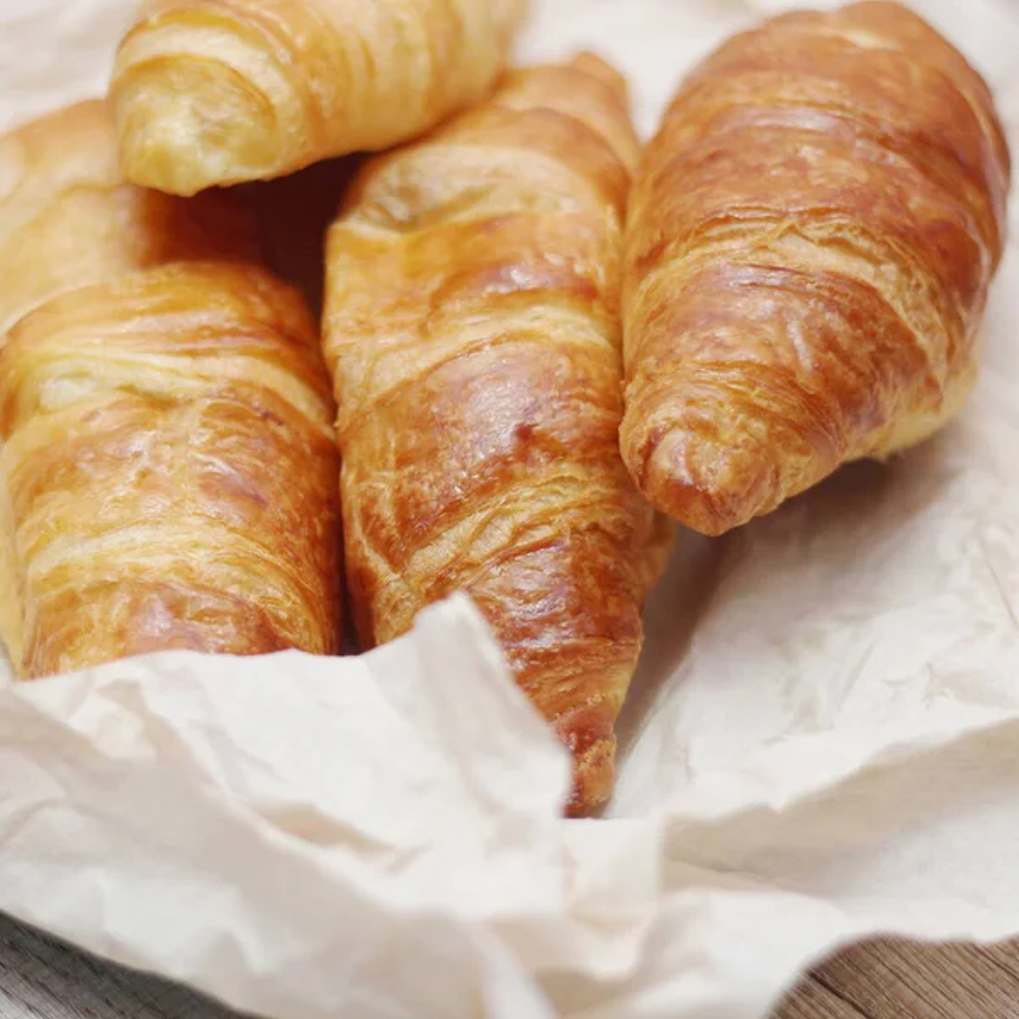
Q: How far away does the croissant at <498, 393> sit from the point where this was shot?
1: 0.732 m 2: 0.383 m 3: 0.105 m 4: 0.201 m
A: 2: 0.383 m
